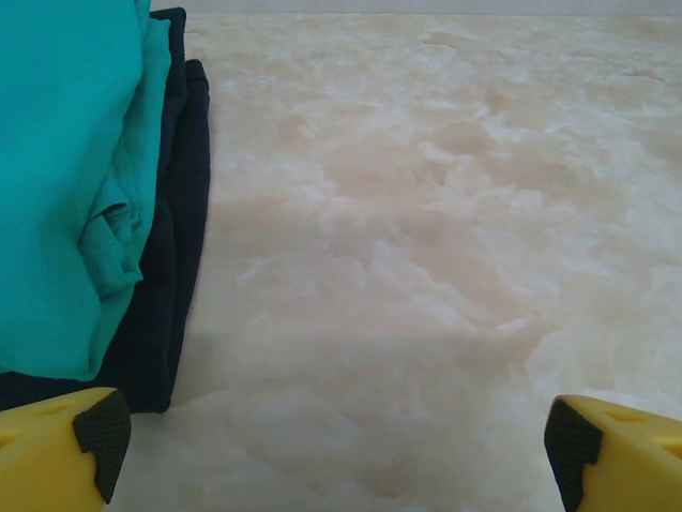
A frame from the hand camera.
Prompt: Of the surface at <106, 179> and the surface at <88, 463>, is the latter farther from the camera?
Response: no

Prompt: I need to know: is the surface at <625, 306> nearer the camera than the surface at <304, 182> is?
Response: yes

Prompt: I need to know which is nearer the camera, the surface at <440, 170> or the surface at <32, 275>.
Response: the surface at <32, 275>

